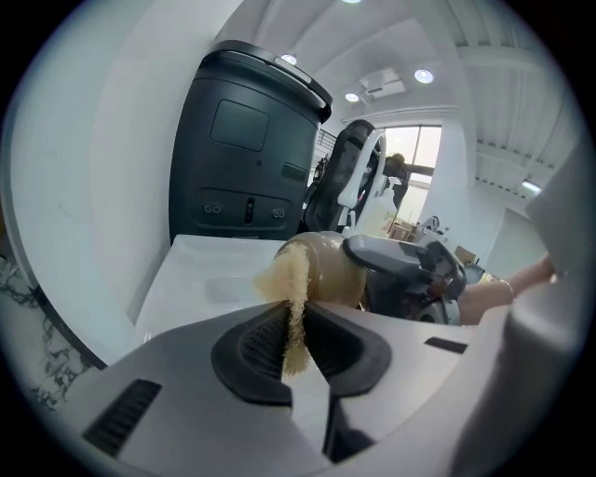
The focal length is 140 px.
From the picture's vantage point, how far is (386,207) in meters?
0.396

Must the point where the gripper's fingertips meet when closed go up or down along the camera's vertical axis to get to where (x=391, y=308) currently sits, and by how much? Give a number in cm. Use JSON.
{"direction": "down", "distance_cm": 2.3}

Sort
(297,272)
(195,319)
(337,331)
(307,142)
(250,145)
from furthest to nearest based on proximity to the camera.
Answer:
(307,142), (250,145), (195,319), (297,272), (337,331)

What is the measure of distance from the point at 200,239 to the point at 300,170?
1.347ft

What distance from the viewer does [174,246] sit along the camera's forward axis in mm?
237

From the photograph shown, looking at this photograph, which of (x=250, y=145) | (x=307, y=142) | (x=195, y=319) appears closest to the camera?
(x=195, y=319)

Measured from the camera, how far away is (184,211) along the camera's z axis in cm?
33.6

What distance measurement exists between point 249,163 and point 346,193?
0.318m

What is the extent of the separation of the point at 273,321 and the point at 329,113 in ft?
2.141

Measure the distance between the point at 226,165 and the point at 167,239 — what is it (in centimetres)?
25.3

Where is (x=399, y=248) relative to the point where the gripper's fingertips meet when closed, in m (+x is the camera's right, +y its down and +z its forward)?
(0.094, -0.040, 0.012)

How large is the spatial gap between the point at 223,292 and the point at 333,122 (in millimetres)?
6906

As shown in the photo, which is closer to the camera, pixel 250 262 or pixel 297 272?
pixel 297 272

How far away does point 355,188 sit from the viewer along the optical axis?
0.204 metres

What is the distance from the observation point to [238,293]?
10.26 inches

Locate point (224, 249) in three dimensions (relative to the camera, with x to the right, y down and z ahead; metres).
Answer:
(-0.163, 0.033, 0.298)

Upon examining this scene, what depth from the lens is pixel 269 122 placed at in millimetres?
358

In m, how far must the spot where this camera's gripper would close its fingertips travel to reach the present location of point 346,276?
0.045

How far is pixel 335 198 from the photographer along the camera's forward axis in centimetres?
80.3

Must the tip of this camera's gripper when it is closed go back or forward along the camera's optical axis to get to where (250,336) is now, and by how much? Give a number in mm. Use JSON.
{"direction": "back", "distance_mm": 50}

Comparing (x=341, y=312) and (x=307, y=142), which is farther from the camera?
(x=307, y=142)

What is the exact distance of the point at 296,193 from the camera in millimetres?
540

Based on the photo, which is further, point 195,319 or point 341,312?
point 195,319

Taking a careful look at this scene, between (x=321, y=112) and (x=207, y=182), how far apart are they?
49.5 centimetres

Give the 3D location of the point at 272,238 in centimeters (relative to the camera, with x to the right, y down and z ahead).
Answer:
(-9.6, 1.3, 55.1)

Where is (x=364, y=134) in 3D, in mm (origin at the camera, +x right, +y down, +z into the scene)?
(387, -571, 651)

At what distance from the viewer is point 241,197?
16.24 inches
